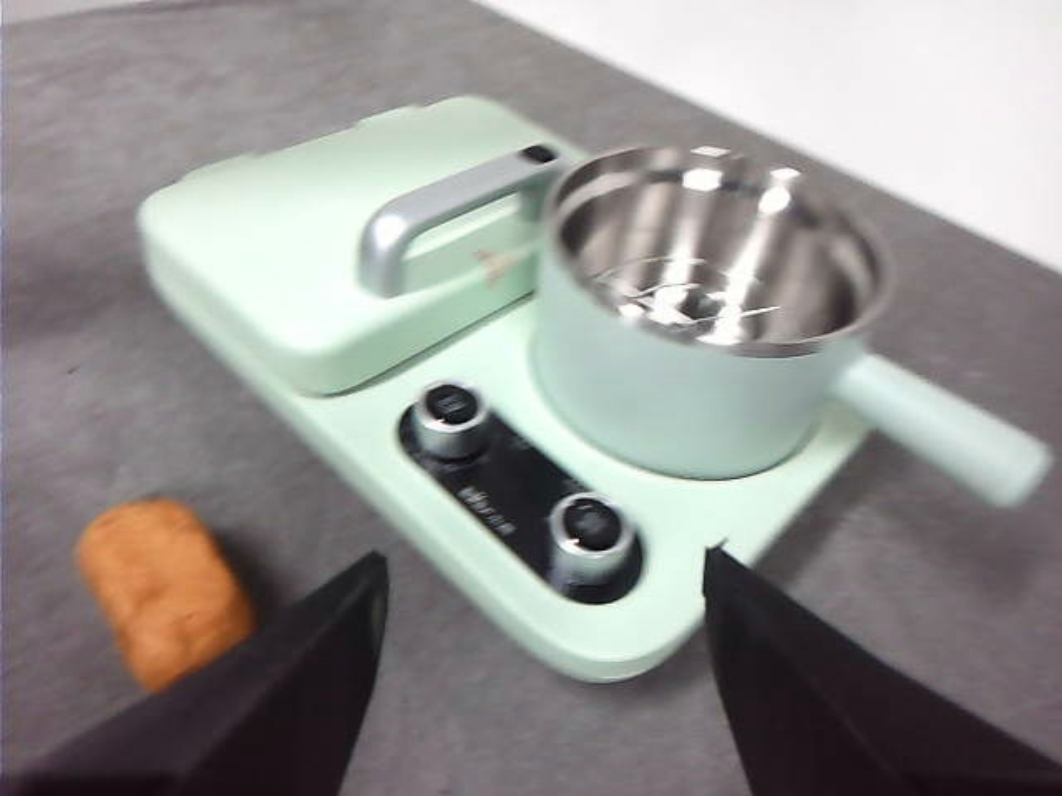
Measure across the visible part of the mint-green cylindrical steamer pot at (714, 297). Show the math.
Physical size ≈ 13.0 cm
Opposite edges: (786, 456), (809, 185)
Apparent size = √((809 − 786)² + (456 − 185)²) = 272 px
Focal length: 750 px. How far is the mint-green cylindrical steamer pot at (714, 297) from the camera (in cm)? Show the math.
Depth = focal length × physical size ÷ apparent size = 750 × 13.0 ÷ 272 = 35.8 cm
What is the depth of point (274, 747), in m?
0.082
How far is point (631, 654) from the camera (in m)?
0.287
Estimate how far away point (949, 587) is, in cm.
39.2
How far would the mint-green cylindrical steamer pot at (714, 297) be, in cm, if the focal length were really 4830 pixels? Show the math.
Depth = focal length × physical size ÷ apparent size = 4830 × 13.0 ÷ 272 = 230.8 cm
